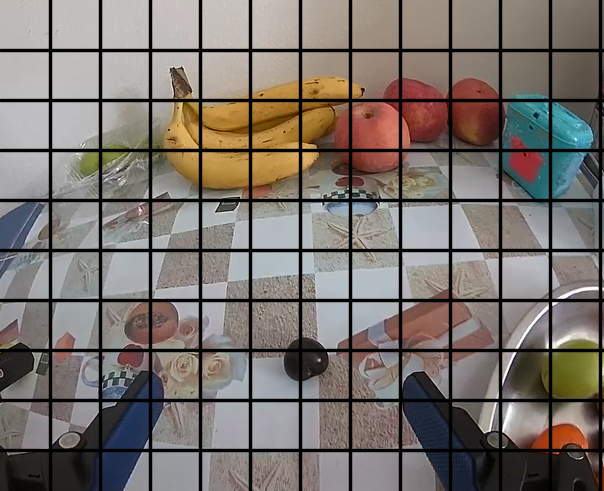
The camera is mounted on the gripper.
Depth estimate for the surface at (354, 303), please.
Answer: Roughly 20.8 cm.
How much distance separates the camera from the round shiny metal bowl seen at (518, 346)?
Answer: Roughly 13.9 cm.
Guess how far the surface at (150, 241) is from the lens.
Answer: Roughly 28.1 cm.
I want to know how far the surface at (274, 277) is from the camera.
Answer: Roughly 23.0 cm.
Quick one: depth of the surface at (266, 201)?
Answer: Roughly 28.8 cm.
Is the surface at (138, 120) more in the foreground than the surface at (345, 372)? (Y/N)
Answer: N.
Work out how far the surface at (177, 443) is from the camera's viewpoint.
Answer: Roughly 16.0 cm.
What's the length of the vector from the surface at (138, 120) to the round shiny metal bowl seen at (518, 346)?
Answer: Roughly 49.6 cm.
